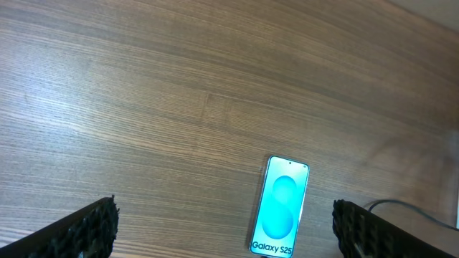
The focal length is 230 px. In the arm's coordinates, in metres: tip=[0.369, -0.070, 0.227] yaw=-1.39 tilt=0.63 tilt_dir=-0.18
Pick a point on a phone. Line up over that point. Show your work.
Phone: pixel (287, 172)
Where the gripper would land: (185, 175)
Gap right in the image ≈ 0.155 m
Gap up in the image ≈ 0.003 m
Image right, in the arm's axes = (cos(yaw), sin(yaw)) = (cos(-1.39), sin(-1.39)) = (0.180, -0.984)
Image up, in the arm's axes = (-sin(yaw), cos(yaw)) = (0.984, 0.180)
Move = gap right * image right + gap up * image up = 0.155 * (0.180, -0.984) + 0.003 * (0.984, 0.180) = (0.031, -0.152) m
Goal = tip + move = (0.369, -0.070) + (0.031, -0.152) = (0.400, -0.222) m
Length of the move = sqrt(0.031^2 + (-0.152)^2) = 0.155 m
Lined up to begin with (within 0.02 m)? 0.155 >= 0.02, so no
